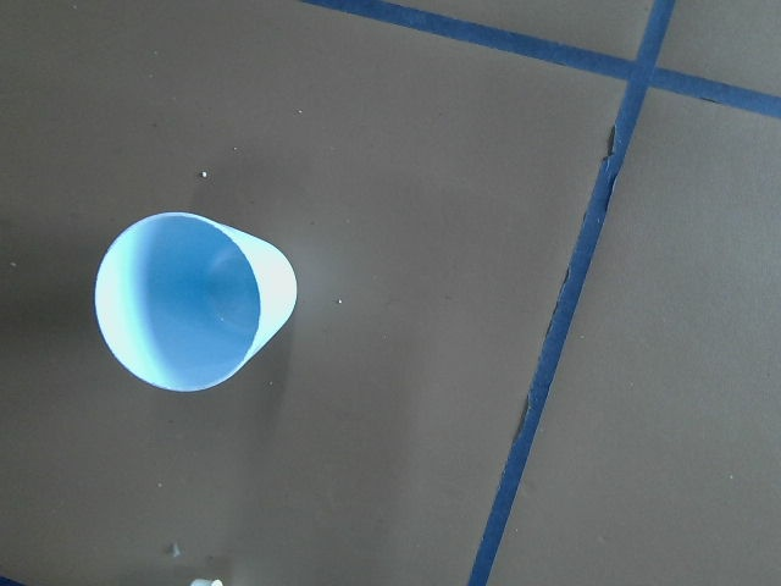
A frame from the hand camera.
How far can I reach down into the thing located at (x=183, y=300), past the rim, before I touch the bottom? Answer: 0.08 metres
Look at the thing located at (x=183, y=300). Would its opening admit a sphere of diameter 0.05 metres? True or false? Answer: true
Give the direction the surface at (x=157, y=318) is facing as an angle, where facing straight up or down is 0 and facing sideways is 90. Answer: 85°
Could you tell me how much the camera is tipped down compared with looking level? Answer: 81°
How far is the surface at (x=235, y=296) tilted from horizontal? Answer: 2°
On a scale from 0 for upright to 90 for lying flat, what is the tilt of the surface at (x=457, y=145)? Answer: 90°
